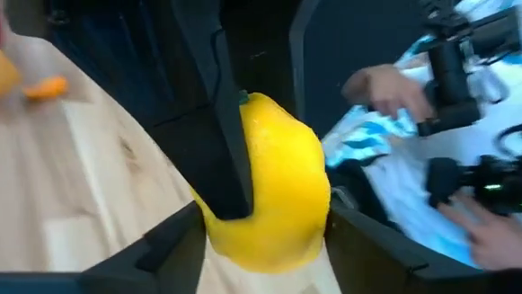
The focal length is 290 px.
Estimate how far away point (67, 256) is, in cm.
22.0
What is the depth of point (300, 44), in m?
0.115
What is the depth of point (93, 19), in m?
0.070
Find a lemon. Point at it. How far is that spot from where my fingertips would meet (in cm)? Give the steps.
Where the fingertips would meet: at (267, 215), depth ~ 11.0 cm
Lemon: at (269, 242), depth ~ 9.7 cm
Ahead = object depth - fingertip depth = 9.7 - 11.0 = -1.3 cm
Right of the fingertips ~ 0.0 cm
Down from the fingertips ~ 0.7 cm
Total distance = sqrt(ahead**2 + right**2 + down**2) = sqrt((-1.3)**2 + 0.0**2 + 0.7**2) = 1.5 cm
